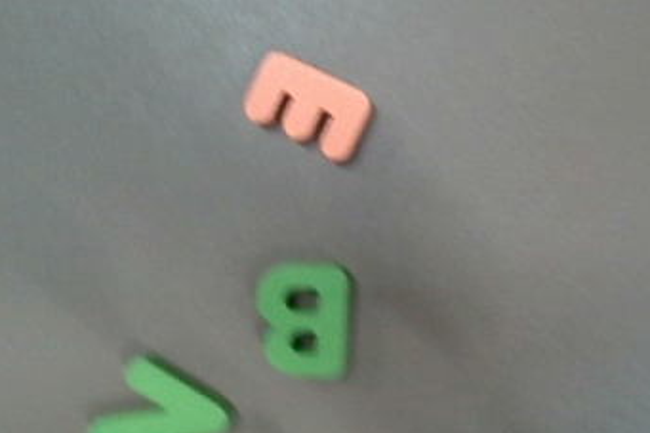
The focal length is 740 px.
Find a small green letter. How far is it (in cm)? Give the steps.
Location: (302, 296)
Edges: (304, 264), (304, 378)
Span in pixels = 378 − 264 = 114 px
Physical span ≈ 3.2 cm
Distance = focal length × physical span ÷ span in pixels = 740 × 3.2 ÷ 114 = 20.8 cm
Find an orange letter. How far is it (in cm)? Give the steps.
Location: (315, 96)
Edges: (253, 79), (360, 132)
Span in pixels = √((360 − 253)² + (132 − 79)²) = 119 px
Physical span ≈ 3.3 cm
Distance = focal length × physical span ÷ span in pixels = 740 × 3.3 ÷ 119 = 20.5 cm
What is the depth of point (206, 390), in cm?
21.4
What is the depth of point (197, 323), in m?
0.213
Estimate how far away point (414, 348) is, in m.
0.215
